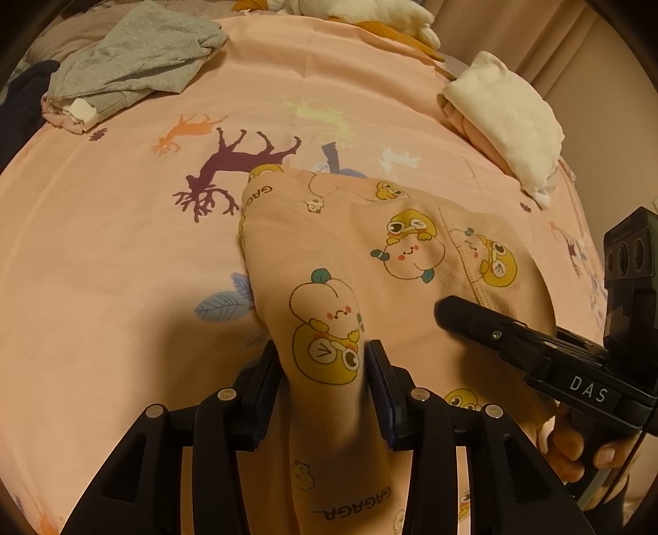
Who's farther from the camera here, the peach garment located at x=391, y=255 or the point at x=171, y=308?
the peach garment located at x=391, y=255

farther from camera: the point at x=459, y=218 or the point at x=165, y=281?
the point at x=459, y=218

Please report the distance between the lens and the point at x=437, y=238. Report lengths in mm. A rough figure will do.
roughly 157 mm

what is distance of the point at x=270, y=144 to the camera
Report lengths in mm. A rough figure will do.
roughly 205 mm

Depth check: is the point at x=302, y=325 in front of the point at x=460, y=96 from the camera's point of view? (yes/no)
yes

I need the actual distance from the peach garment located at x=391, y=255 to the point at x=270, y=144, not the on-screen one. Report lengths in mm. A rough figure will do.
roughly 154 mm

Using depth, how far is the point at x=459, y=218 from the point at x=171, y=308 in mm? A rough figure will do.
roughly 201 mm

